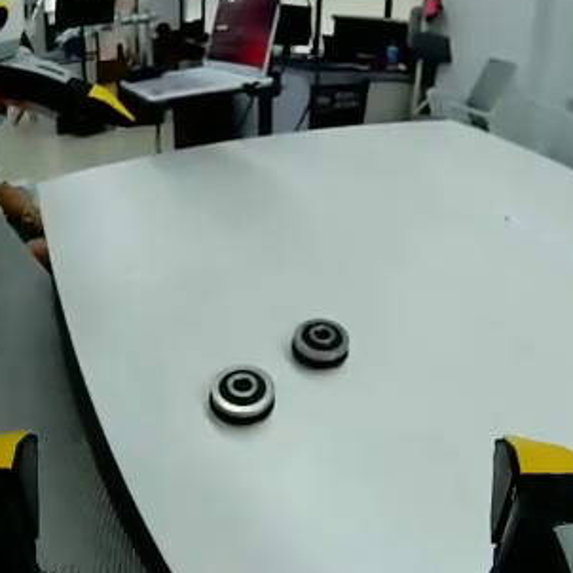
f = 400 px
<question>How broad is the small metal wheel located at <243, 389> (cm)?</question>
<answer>4.2</answer>
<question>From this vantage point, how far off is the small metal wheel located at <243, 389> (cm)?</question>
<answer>25.0</answer>
